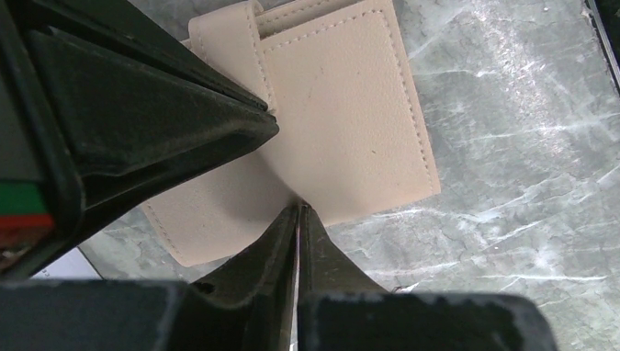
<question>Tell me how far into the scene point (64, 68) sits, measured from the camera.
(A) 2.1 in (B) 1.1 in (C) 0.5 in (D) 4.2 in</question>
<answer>(A) 2.1 in</answer>
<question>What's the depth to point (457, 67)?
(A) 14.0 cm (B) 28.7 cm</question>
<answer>(A) 14.0 cm</answer>
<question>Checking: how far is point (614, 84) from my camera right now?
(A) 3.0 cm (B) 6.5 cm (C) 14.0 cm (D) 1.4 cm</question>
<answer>(C) 14.0 cm</answer>
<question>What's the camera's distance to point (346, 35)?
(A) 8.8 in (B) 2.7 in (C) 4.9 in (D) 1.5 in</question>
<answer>(C) 4.9 in</answer>
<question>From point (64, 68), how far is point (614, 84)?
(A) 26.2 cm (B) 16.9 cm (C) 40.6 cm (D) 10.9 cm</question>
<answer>(B) 16.9 cm</answer>
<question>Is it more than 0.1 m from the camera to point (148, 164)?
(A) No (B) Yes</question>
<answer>(A) No</answer>
